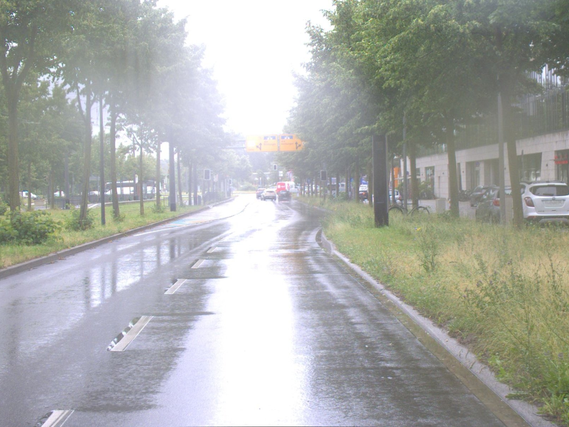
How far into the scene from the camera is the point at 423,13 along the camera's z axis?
89.2 ft

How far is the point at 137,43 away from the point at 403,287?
22981 millimetres

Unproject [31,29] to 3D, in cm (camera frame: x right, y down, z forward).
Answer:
(-582, -420, 2794)

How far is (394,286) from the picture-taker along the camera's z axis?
1748cm

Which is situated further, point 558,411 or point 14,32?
point 14,32

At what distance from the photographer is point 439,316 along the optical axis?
13.4 m

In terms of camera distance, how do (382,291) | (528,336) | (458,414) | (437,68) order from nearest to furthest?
1. (458,414)
2. (528,336)
3. (382,291)
4. (437,68)

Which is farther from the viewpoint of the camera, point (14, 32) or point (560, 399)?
point (14, 32)

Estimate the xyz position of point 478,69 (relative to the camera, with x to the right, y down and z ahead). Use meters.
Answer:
(4.74, -3.47, 29.73)

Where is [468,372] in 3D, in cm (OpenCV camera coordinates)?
(179, 154, 1190)

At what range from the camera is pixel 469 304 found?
40.3 ft

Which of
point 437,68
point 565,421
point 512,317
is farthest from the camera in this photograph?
point 437,68

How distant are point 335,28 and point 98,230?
1727cm

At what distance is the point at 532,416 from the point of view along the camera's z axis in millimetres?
7984

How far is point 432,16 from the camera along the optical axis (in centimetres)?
2672

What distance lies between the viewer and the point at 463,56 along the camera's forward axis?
1059 inches

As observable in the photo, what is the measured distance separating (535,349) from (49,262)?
15602 millimetres

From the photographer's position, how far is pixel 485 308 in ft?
37.3

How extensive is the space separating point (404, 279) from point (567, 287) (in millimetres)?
6763

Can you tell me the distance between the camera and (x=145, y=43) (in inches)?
1519

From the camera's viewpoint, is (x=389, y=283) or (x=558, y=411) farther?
(x=389, y=283)

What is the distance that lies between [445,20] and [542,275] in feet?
46.8

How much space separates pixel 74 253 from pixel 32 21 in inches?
229
